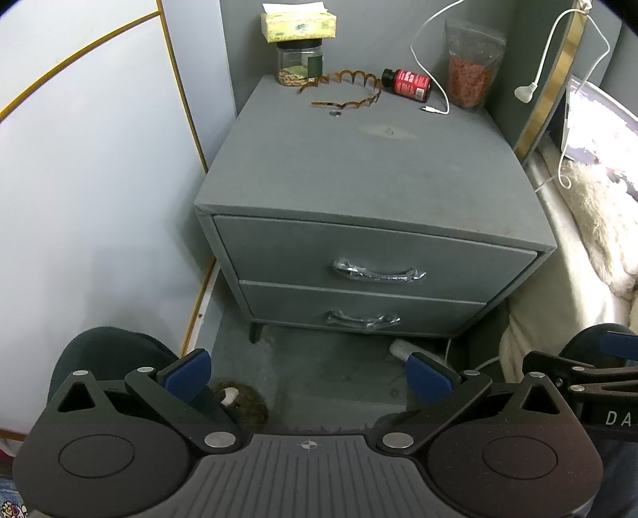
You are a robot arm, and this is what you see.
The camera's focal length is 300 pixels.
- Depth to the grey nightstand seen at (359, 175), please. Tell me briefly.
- The depth of the grey nightstand seen at (359, 175) is 38.9 cm.
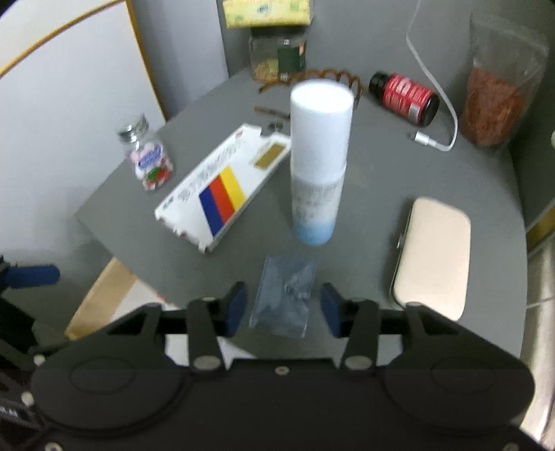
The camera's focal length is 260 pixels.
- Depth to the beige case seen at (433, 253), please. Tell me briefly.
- The depth of the beige case seen at (433, 253) is 17.8 cm.
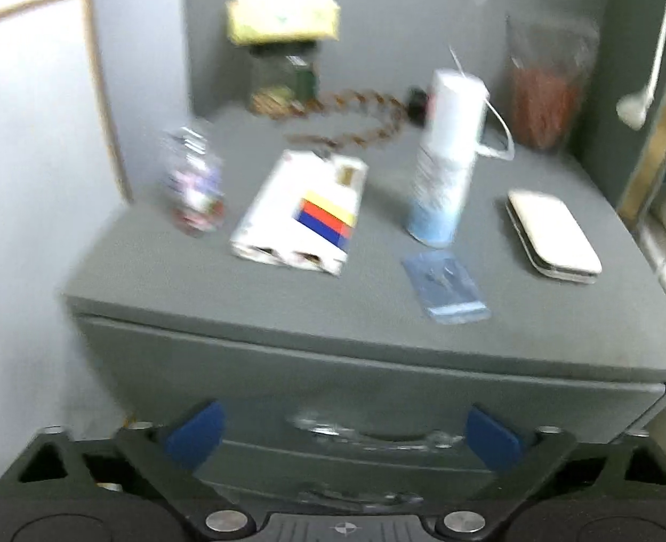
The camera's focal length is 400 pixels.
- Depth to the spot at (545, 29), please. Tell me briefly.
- The depth of the spot at (545, 29) is 44.4 cm.
